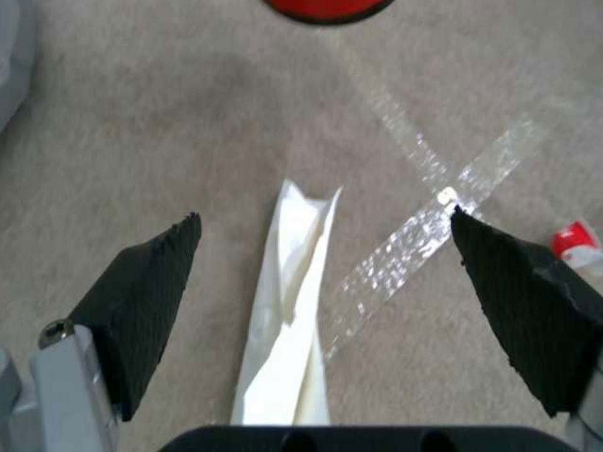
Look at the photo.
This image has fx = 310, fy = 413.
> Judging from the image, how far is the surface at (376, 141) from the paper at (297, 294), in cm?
22.5cm
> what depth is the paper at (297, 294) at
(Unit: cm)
28.2cm
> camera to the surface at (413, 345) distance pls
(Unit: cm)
32.5cm
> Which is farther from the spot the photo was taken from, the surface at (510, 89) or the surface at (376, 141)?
the surface at (510, 89)
